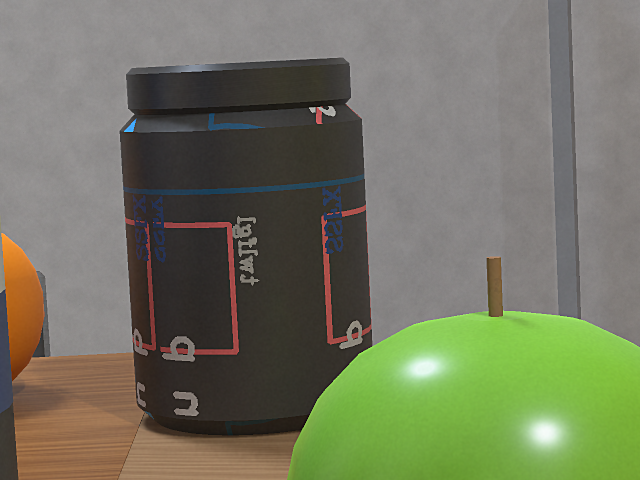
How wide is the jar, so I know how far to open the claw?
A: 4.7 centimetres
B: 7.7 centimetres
B

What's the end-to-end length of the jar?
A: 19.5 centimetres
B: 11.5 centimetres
B

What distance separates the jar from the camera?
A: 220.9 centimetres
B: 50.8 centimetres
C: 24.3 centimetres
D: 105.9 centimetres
B

